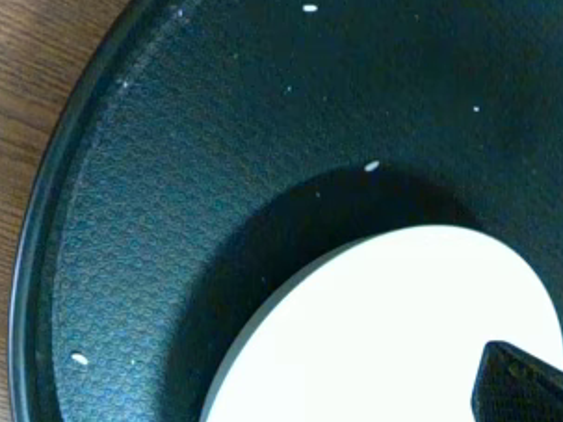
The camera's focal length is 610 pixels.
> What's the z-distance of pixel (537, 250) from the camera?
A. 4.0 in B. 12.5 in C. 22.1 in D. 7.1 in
B
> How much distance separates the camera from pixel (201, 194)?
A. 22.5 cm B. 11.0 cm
A
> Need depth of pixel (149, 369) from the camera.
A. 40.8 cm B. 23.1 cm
B
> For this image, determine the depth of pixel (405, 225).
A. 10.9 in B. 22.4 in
A
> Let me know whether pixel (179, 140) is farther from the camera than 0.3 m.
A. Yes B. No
B
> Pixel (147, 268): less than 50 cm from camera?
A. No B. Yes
B
